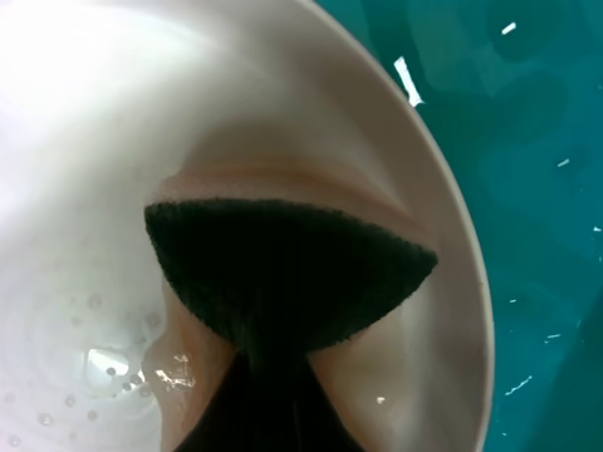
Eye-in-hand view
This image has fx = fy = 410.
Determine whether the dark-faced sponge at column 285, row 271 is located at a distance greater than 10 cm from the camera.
No
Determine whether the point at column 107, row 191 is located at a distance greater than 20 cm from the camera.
No
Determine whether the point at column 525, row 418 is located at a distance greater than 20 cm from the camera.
No
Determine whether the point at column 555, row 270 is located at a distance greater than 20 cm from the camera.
No
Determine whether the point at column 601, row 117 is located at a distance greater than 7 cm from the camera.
Yes
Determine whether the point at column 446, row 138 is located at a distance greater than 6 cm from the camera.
Yes
